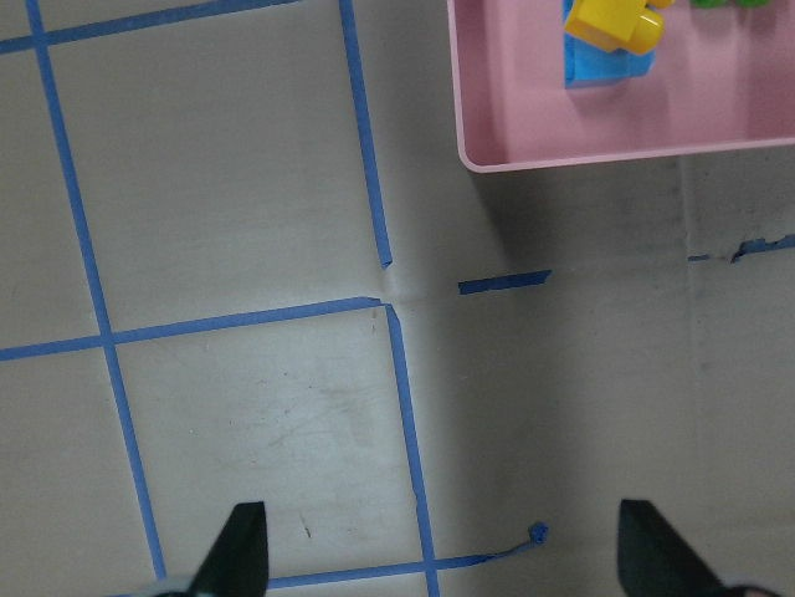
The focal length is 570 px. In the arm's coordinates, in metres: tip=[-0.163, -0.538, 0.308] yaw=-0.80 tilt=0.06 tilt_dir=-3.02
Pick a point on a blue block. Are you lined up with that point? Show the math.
Blue block: at (591, 67)
Where the gripper would land: (431, 310)
Error right in the picture ≈ 0.113 m
Error up in the picture ≈ 0.178 m
Picture right, in the arm's axes = (cos(yaw), sin(yaw)) = (cos(-0.80), sin(-0.80)) = (0.697, -0.717)
Picture up, in the arm's axes = (-sin(yaw), cos(yaw)) = (0.717, 0.697)
Move = error right × picture right + error up × picture up = 0.113 × (0.697, -0.717) + 0.178 × (0.717, 0.697) = (0.206, 0.043) m
Target = tip + move = (-0.163, -0.538) + (0.206, 0.043) = (0.043, -0.495) m
Distance to move = √(0.206² + 0.043²) = 0.210 m
Lined up (within 0.02 m)? 0.210 ≥ 0.02, so no
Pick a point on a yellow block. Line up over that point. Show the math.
Yellow block: at (611, 25)
Where the gripper would land: (431, 310)
Error right in the picture ≈ 0.116 m
Error up in the picture ≈ 0.197 m
Picture right, in the arm's axes = (cos(yaw), sin(yaw)) = (cos(-0.80), sin(-0.80)) = (0.697, -0.717)
Picture up, in the arm's axes = (-sin(yaw), cos(yaw)) = (0.717, 0.697)
Move = error right × picture right + error up × picture up = 0.116 × (0.697, -0.717) + 0.197 × (0.717, 0.697) = (0.222, 0.054) m
Target = tip + move = (-0.163, -0.538) + (0.222, 0.054) = (0.059, -0.484) m
Distance to move = √(0.222² + 0.054²) = 0.228 m
Lined up before moving (within 0.02 m)? 0.228 ≥ 0.02, so no
